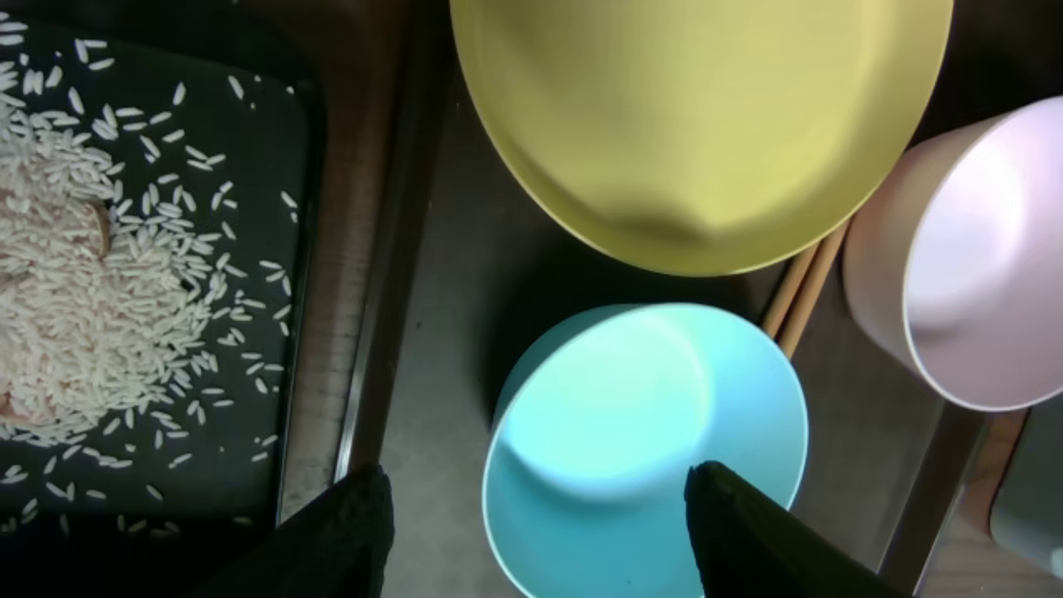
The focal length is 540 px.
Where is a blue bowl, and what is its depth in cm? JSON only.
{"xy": [640, 414], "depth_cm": 22.8}
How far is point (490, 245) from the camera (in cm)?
19.9
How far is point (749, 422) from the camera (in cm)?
21.7
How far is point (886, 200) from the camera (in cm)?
21.1
